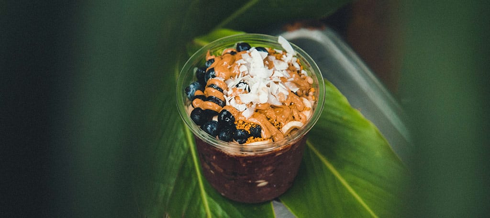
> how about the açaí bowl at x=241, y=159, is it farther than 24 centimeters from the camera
Yes
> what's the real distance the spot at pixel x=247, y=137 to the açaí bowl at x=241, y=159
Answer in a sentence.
They're about 2.9 centimeters apart.
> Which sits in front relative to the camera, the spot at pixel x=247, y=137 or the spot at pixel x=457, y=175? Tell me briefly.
The spot at pixel x=457, y=175, it seems.
